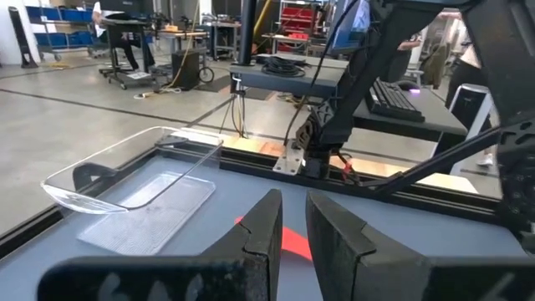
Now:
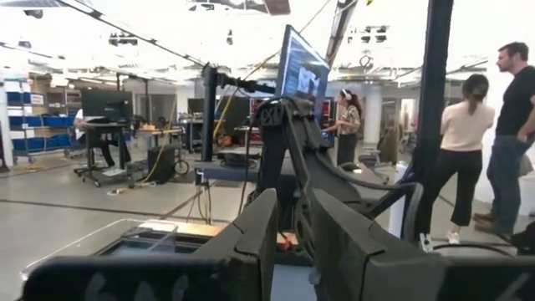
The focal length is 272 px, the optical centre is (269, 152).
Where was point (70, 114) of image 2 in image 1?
[88, 8]
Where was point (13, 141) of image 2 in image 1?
[36, 35]
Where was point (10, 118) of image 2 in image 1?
[28, 8]
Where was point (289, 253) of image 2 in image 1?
[349, 183]
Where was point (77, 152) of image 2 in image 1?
[100, 52]
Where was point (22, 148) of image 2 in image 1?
[45, 43]
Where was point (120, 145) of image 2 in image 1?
[143, 47]
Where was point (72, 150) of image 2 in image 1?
[95, 49]
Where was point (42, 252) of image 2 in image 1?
[79, 149]
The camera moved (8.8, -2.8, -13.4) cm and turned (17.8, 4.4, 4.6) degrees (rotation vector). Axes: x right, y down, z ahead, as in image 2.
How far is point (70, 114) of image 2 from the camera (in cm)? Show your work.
Match in image 1: (88, 8)
Lens distortion: small
With the camera's turn undone = (88, 8) rotated by (-17.8, -4.4, -4.6) degrees = (69, 113)
Shift in x = 69 - 70 = -1 px, too small to triangulate
Estimated depth ~ 548.9 cm
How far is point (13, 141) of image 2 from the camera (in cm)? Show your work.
Match in image 1: (36, 35)
Lens distortion: small
With the camera's turn undone = (36, 35) rotated by (-17.8, -4.4, -4.6) degrees = (11, 140)
Shift in x = 11 - 13 = -2 px, too small to triangulate
Estimated depth ~ 482.7 cm
